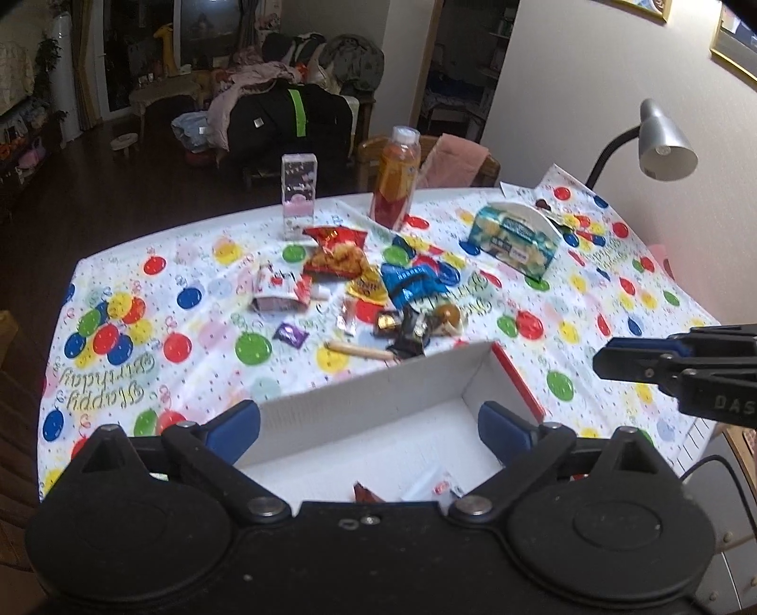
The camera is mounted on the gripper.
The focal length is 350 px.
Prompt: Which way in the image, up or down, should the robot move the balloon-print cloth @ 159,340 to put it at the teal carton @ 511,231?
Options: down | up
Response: up

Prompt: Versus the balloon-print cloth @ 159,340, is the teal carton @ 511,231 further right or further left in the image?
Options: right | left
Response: right

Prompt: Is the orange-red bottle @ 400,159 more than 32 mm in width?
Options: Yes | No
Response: Yes

